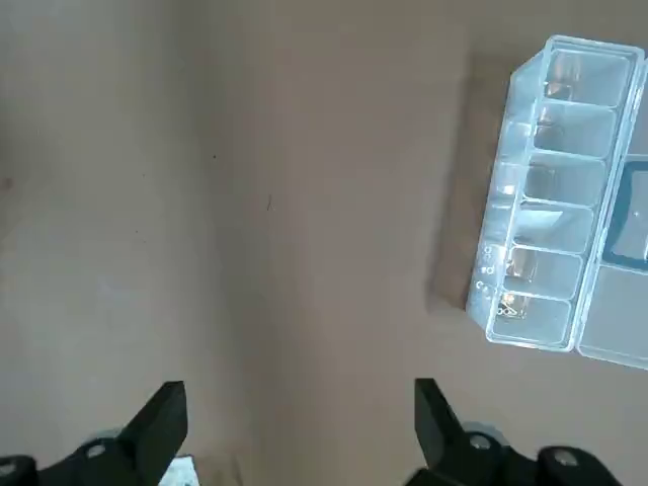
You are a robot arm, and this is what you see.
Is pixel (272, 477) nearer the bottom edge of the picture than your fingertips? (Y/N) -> Y
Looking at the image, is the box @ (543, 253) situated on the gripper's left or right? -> right
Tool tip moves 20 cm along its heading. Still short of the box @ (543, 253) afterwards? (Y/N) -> Y
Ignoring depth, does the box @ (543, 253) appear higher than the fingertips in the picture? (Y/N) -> Y
